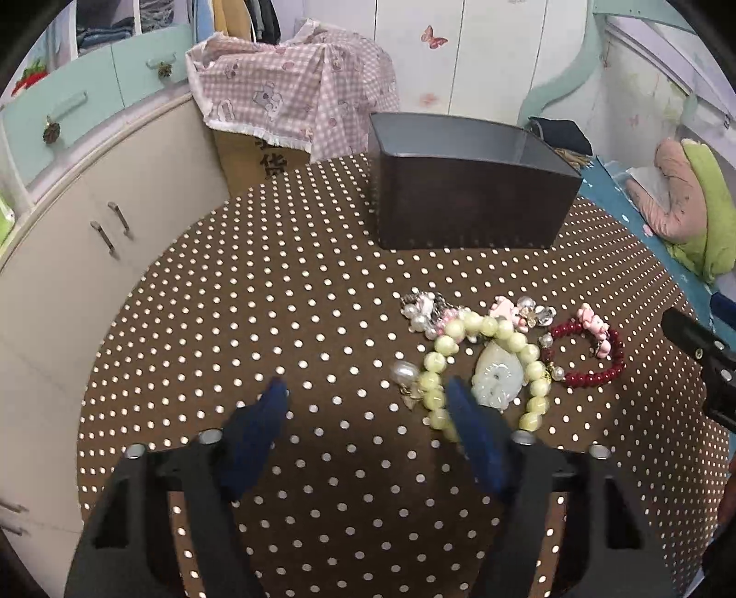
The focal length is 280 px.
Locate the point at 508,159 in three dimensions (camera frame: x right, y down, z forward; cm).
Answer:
(13.1, -13.9, 21.8)

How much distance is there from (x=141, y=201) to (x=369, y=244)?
738 mm

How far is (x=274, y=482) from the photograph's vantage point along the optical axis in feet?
0.339

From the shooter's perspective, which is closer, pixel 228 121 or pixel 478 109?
pixel 228 121

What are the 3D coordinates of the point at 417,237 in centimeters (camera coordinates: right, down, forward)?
(3.1, -4.6, 17.8)

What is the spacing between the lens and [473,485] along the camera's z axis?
0.102 meters

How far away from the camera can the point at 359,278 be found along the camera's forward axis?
0.562 ft

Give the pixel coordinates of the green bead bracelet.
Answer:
(539,386)

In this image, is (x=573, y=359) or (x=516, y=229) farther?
(x=516, y=229)

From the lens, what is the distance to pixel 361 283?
16.9 cm

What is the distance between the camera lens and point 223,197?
3.021ft

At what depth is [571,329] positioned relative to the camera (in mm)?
143

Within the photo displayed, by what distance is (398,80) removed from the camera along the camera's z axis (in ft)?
3.532

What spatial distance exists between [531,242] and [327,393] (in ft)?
0.580

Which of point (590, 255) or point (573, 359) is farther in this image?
point (590, 255)

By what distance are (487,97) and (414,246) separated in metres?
1.470

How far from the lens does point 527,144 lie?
0.193 metres

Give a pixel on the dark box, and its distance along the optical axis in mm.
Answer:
(474, 207), 160 mm

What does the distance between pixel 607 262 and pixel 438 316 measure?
19.0cm
